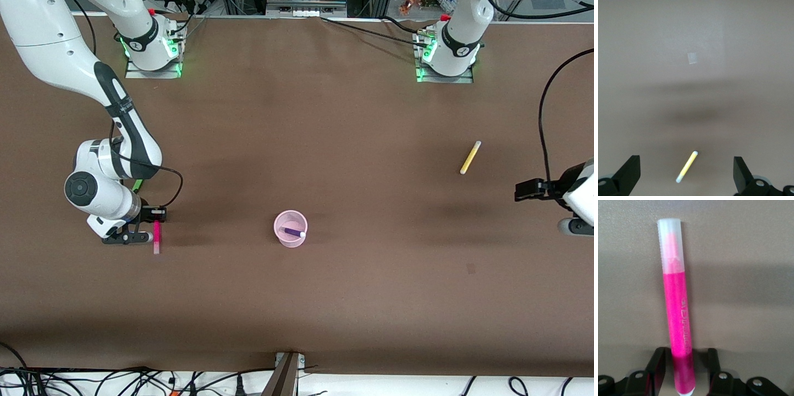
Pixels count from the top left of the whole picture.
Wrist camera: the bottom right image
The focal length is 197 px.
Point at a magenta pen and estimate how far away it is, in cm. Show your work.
Pixel: (677, 329)
Edge pixels: (666, 309), (688, 307)
Apparent size = √((688 - 666)² + (309 - 307)²) = 22 px
Actual size ≈ 1.6 cm
Distance = focal length · actual size / apparent size = 197 · 1.6 / 22 = 14.3 cm
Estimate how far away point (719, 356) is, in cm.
15.5
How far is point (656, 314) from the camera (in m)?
0.149
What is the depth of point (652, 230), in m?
0.136
